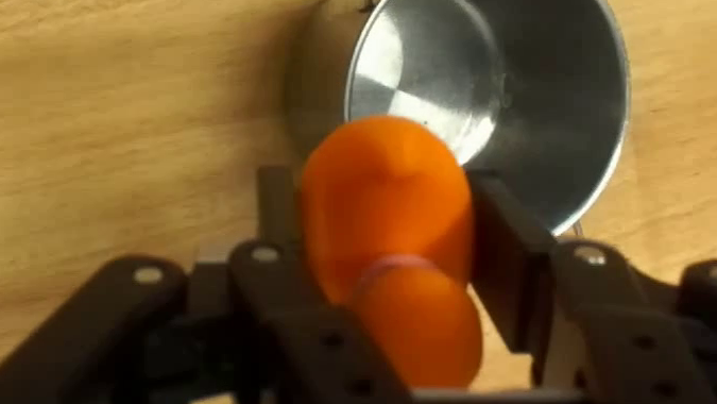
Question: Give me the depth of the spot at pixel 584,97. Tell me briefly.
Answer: Roughly 269 mm from the viewpoint.

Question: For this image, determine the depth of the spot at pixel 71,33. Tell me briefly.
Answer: About 250 mm.

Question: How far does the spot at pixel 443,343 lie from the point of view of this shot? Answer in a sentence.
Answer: The spot at pixel 443,343 sits about 135 mm away.

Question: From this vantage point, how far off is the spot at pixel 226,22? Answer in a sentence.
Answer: The spot at pixel 226,22 sits about 271 mm away.

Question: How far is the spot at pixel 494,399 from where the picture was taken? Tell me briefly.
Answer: About 102 mm.

